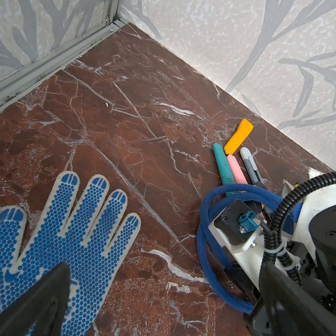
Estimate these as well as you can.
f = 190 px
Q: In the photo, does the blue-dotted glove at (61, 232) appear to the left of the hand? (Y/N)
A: Y.
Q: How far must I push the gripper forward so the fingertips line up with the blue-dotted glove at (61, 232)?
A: Around 4.1 inches.
